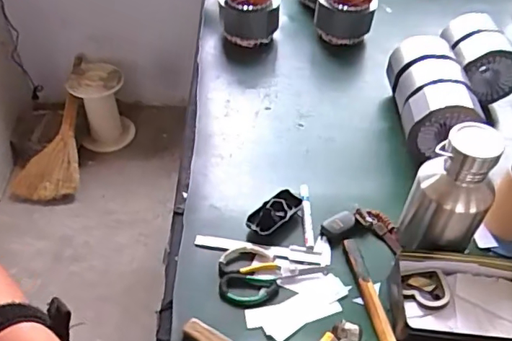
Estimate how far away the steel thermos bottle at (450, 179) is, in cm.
82.7
